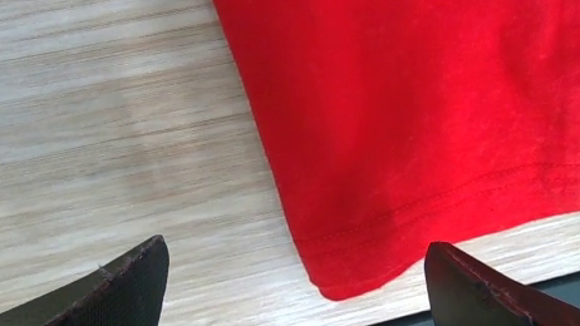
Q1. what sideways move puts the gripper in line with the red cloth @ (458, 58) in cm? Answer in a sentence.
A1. The side-to-side move that centers the gripper on the red cloth @ (458, 58) is 5 centimetres to the right.

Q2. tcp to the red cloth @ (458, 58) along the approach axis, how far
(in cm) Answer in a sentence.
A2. The approach depth from the fingertips to the red cloth @ (458, 58) is about 5 centimetres.

